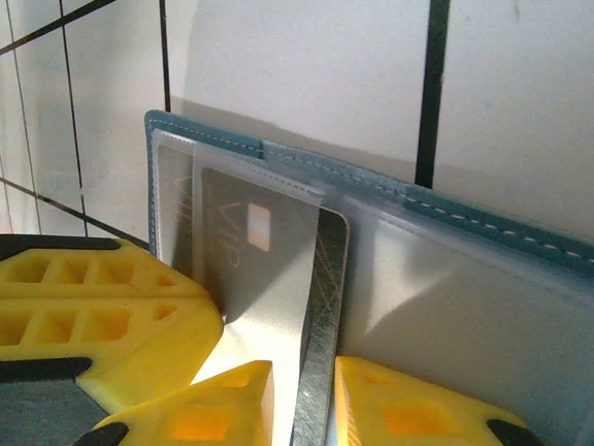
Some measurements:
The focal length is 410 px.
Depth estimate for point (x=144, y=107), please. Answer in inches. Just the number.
6.2
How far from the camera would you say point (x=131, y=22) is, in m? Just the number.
0.153
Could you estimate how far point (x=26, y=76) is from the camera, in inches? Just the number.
10.2
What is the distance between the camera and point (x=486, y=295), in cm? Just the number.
7.3
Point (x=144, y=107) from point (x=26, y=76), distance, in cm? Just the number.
16.3
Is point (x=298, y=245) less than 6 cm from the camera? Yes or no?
No.
